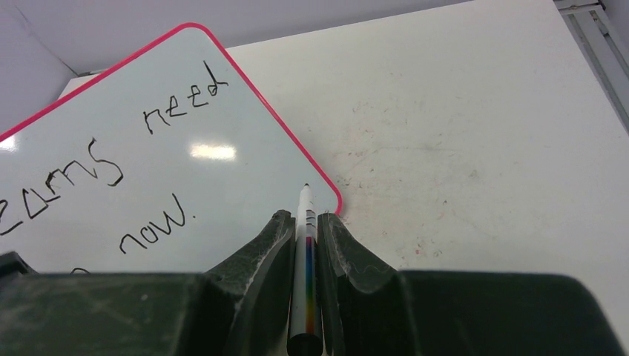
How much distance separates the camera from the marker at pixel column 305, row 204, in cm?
17.2 centimetres
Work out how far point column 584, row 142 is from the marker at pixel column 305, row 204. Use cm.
41.7 centimetres
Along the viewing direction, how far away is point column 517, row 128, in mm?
434 millimetres
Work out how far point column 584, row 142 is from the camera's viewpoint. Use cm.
39.9 centimetres
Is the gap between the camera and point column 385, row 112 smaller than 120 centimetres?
Yes
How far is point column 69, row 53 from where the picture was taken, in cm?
81.2 centimetres
